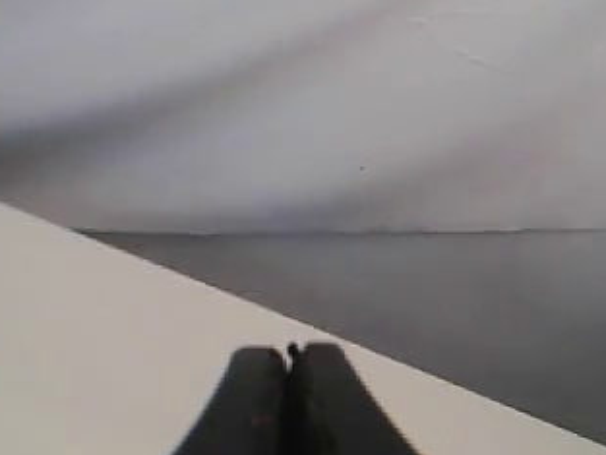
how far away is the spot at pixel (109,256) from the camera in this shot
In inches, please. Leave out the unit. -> 28.1
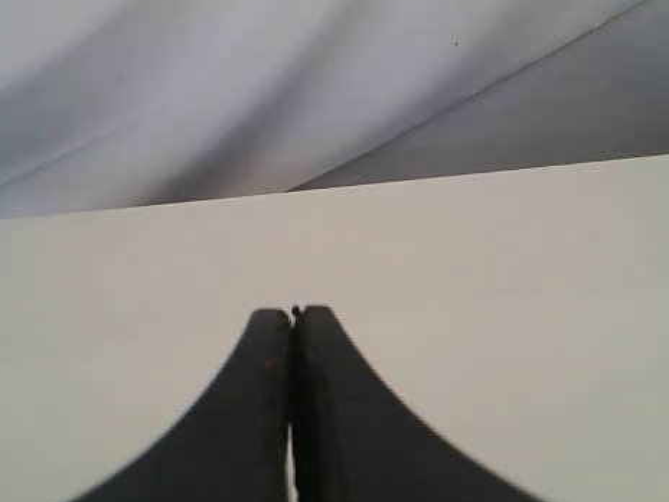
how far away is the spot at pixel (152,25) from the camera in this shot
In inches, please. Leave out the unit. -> 31.2
